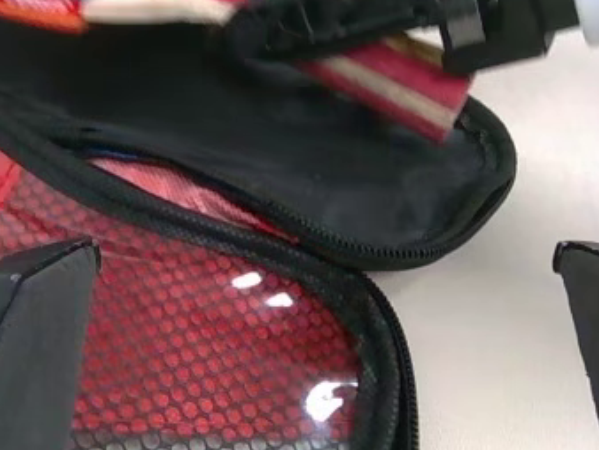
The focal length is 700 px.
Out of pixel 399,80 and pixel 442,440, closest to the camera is pixel 442,440.
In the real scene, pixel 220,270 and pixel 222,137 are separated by 2 inches, point to point.
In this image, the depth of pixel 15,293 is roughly 3 inches.
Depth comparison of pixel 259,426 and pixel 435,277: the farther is pixel 435,277.
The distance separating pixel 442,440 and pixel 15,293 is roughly 5 inches.
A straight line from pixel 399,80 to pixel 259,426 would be 5 inches long.
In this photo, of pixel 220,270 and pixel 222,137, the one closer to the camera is pixel 220,270.
